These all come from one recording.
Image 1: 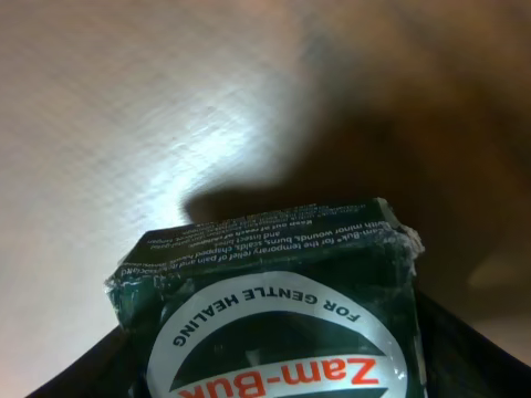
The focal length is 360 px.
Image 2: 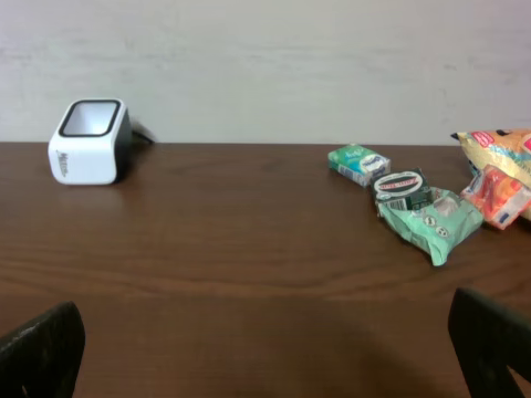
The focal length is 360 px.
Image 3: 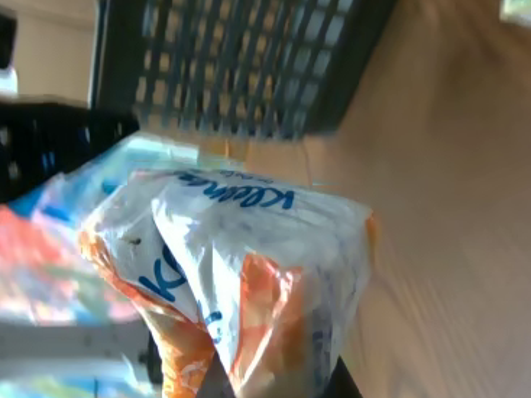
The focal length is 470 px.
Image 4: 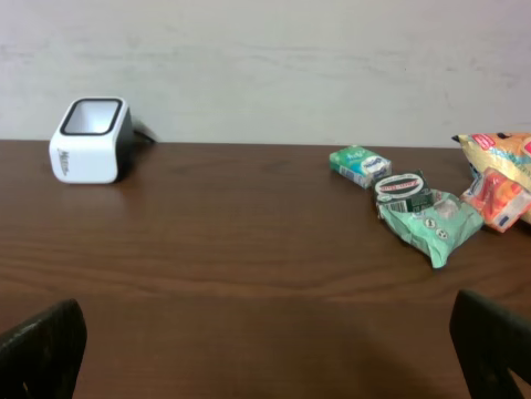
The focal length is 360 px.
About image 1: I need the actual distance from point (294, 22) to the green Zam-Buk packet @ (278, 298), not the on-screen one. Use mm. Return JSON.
{"result_mm": 60}

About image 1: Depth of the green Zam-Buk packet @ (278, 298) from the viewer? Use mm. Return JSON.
{"result_mm": 72}

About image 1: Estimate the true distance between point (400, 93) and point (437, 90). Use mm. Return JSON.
{"result_mm": 8}

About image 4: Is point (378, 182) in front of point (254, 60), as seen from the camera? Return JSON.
{"result": true}

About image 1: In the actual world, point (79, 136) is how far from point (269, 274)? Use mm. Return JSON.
{"result_mm": 72}

